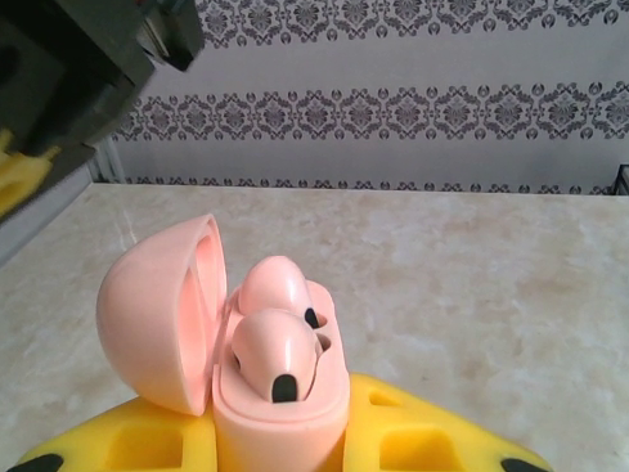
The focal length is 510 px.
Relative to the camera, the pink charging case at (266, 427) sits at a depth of 0.065 m.
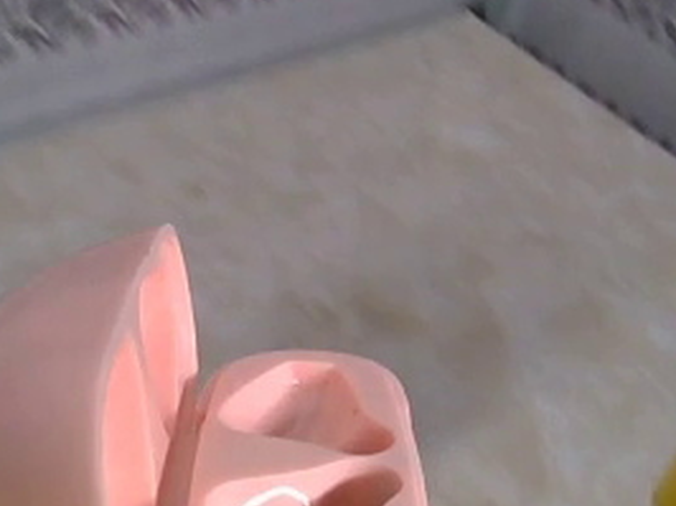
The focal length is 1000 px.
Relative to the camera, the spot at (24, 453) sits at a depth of 0.067 m.
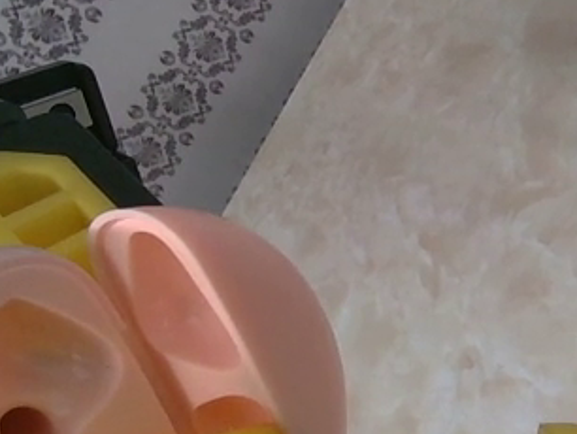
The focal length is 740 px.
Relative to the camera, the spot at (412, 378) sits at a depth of 0.433 m.
